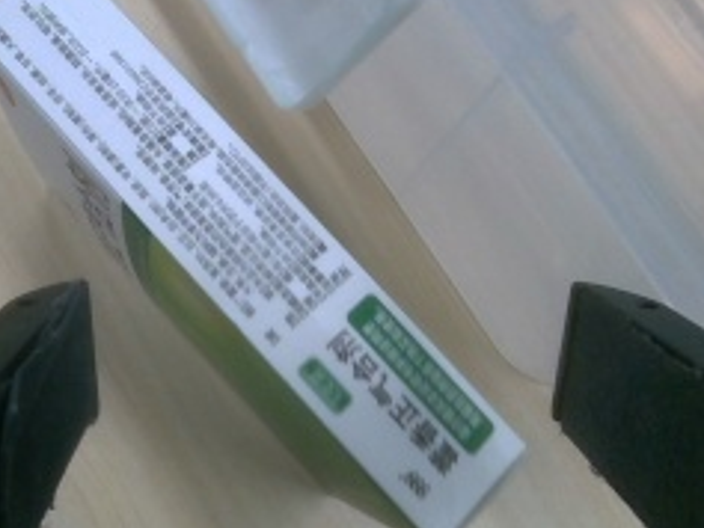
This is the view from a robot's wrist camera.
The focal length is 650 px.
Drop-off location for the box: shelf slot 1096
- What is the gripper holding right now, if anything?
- Nothing; the jaws are open.
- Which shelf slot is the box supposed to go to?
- The box should go to shelf slot 1096.
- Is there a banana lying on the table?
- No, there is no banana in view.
- Estimate how far from the lens point (102, 75) is.
- ~4.6 inches.
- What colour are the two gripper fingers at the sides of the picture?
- Dark grey to black.
- How far off is the carton at pixel (233, 259) from whoever took this picture?
- ~4.6 inches.
- checking depth order, point (274, 126) or point (167, 179) nearer the camera?
- Point (167, 179).
